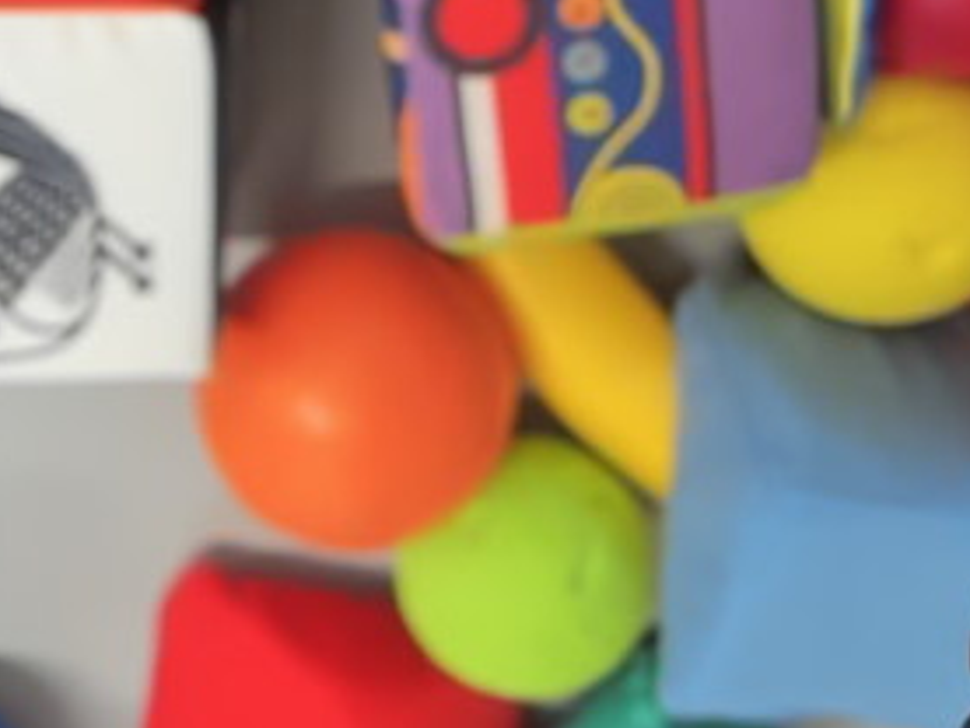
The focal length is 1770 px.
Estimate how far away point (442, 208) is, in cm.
34.3
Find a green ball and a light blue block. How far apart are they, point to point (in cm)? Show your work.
Green ball: pixel (530, 565), depth: about 39.9 cm
Light blue block: pixel (863, 505), depth: about 35.2 cm
Difference across the image: about 6.4 cm
Depth difference = 39.9 - 35.2 = 4.7 cm
Distance = sqrt(difference across the image^2 + depth difference^2) = sqrt(6.4^2 + 4.7^2) = 7.9 cm
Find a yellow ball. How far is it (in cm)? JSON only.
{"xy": [887, 201], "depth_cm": 36.6}
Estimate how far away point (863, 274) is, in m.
0.373
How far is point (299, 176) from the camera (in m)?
0.419
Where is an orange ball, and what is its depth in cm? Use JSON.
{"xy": [355, 386], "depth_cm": 37.2}
